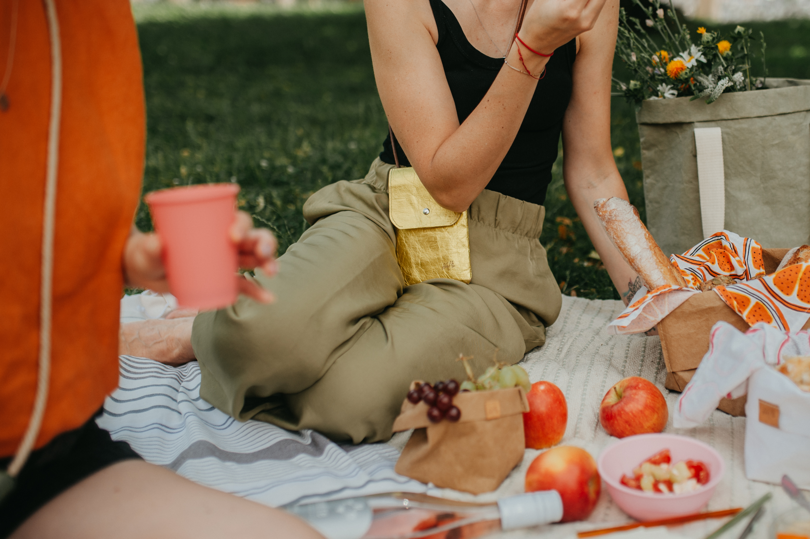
The pink bowl at x=649, y=500 lies at roughly 1.11 metres from the camera.
The depth of the pink plastic cup at x=198, y=243 is 0.95 metres.
Along the camera's viewing axis, the olive green trousers at x=373, y=315 is 1.40 metres out.
Along the camera's viewing axis, the gold crossbody bag at x=425, y=229 is 1.51 metres out.
The straight-line distance between the pink bowl at x=649, y=500 and the gold crossbody bag at x=425, y=229 is 0.55 metres.
Relative to the camera, the brown paper lunch bag at x=465, y=441 sits at a depth of 1.19 metres.
The camera is separated from point x=518, y=280 by 1.55 metres.
Depth comparison of point x=107, y=48 and point x=173, y=421: the farther is point x=173, y=421.
